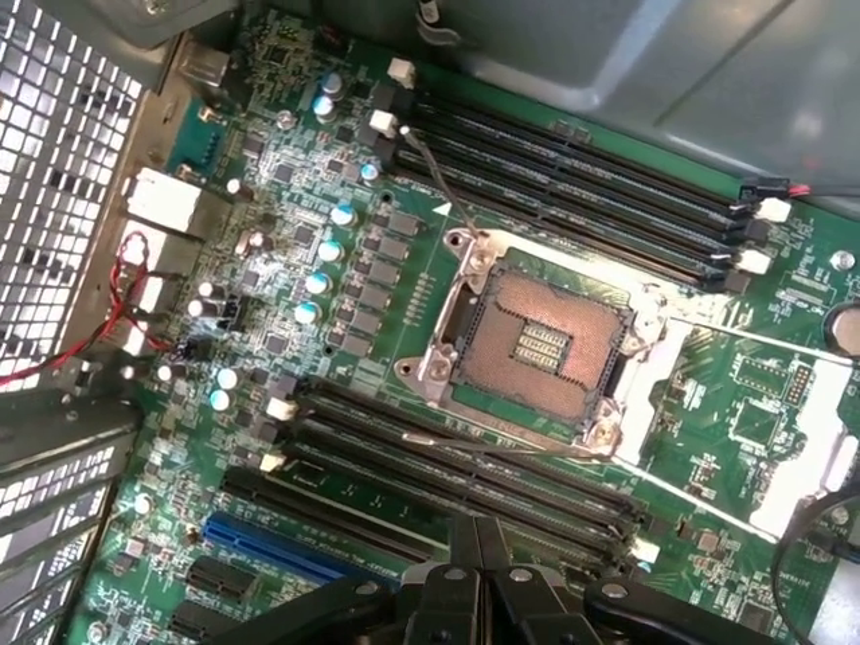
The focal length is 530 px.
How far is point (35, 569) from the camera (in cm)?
19.0
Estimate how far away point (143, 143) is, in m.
0.19
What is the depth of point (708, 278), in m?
0.21
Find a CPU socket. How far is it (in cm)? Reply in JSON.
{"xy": [530, 341], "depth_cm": 21.4}
